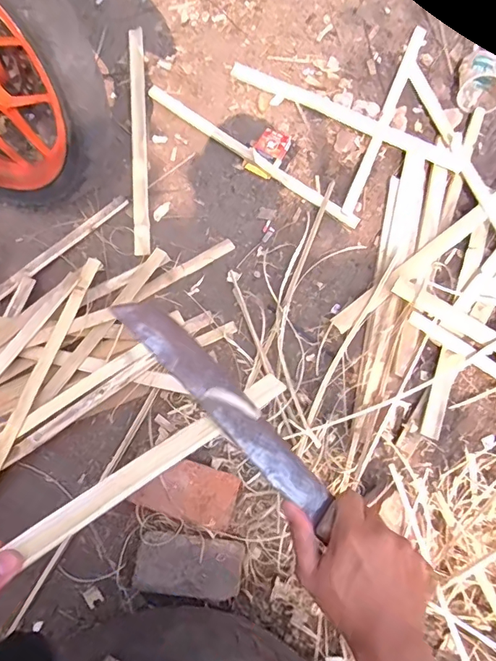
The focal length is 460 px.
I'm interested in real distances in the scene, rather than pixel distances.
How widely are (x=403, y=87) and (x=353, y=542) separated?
0.987 metres

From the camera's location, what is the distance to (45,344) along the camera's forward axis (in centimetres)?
76.9

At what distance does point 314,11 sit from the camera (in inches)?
42.53

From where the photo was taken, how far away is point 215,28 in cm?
105.0

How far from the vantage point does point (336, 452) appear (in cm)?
76.7

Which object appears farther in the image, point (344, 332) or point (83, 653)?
point (344, 332)

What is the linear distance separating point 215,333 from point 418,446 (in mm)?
407

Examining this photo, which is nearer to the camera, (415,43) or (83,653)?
(83,653)

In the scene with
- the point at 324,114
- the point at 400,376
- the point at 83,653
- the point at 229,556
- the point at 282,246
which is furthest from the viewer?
the point at 324,114

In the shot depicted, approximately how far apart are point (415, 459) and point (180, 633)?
45.8cm

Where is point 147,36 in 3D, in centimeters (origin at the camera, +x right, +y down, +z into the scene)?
(-22.8, -66.3, 102.7)

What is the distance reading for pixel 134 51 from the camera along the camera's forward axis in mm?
1006

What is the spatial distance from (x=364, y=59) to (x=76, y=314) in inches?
33.56

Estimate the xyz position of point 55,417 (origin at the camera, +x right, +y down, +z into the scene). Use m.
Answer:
(-0.314, 0.142, 0.742)

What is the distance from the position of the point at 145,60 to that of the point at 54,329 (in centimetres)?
64.4

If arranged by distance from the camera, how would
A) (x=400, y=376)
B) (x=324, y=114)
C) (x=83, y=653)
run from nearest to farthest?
(x=83, y=653), (x=400, y=376), (x=324, y=114)

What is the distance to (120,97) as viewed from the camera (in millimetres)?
979

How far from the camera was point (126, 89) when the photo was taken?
991 mm

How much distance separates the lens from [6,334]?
76.9cm

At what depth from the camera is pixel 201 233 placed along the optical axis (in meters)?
0.891

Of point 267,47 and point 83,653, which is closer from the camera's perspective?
point 83,653

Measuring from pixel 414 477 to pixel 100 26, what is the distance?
1150mm

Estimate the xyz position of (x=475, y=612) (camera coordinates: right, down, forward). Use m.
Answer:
(0.350, 0.433, 0.700)
